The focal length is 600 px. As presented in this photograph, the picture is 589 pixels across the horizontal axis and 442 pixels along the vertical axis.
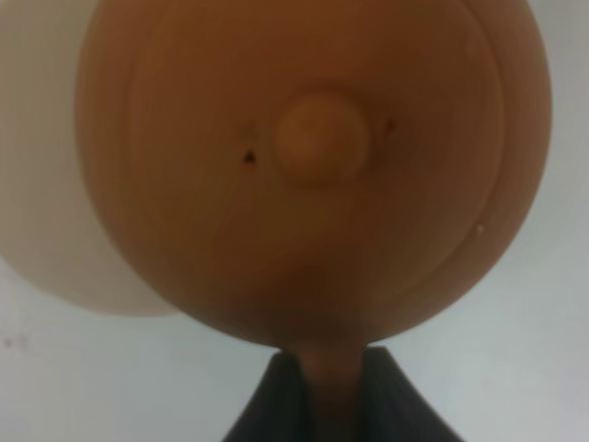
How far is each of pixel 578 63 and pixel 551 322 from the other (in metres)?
0.081

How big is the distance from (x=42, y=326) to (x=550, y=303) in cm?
16.4

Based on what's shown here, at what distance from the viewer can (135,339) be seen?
0.649ft

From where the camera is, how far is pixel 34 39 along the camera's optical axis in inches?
7.18

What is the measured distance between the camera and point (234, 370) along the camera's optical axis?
0.200 metres

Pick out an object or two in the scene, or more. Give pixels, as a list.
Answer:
- lid knob (321, 138)

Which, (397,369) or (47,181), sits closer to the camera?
(397,369)

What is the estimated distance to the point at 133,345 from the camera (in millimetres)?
198

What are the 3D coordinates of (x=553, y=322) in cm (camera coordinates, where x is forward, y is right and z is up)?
(19.4, 8.4, -3.3)

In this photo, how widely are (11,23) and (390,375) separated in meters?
0.154

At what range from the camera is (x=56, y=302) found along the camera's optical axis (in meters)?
0.196

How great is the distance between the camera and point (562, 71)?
0.592 feet

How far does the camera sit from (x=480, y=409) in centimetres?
20.0

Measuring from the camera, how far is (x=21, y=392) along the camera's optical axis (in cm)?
20.2

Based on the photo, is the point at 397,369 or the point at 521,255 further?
the point at 521,255

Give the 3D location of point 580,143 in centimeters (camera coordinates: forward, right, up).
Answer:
(18.4, 8.7, 2.4)
